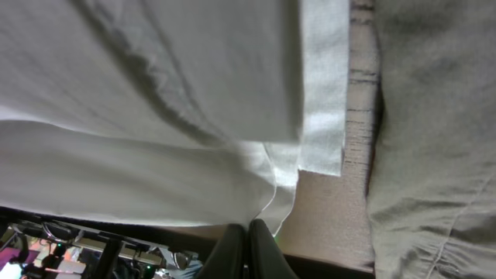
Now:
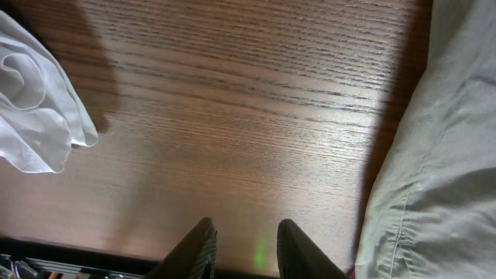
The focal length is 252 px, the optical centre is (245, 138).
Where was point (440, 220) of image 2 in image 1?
out of view
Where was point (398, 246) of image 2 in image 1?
[436, 270]
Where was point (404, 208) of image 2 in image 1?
[447, 231]
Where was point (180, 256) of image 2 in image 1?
on the gripper
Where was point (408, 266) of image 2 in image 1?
out of view
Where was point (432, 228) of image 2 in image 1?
out of view
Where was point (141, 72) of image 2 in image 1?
out of view
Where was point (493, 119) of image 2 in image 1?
out of view
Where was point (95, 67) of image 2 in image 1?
out of view
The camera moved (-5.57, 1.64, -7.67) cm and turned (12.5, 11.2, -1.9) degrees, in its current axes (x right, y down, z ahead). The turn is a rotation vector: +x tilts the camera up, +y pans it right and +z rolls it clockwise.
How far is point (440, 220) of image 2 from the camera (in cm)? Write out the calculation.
Same point in image 1: out of view, so can't triangulate
Depth ~ 18.5 cm
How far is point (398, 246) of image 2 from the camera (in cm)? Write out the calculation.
Same point in image 1: (436, 270)
Lens distortion: small
With the camera's turn undone = (436, 270) rotated by (-12.5, -11.2, 1.9) degrees = (383, 333)
Shift in y = 333 - 246 = 87 px
Pixels from centre = 333 - 138 = 195 px
Depth = (focal length * move down - pixels from centre * move ahead) / shift = (252 * 1.64 - 195 * (-7.67)) / 87 = (413.28 - (-1495.65)) / 87 = 1908.93 / 87 = 21.9 cm
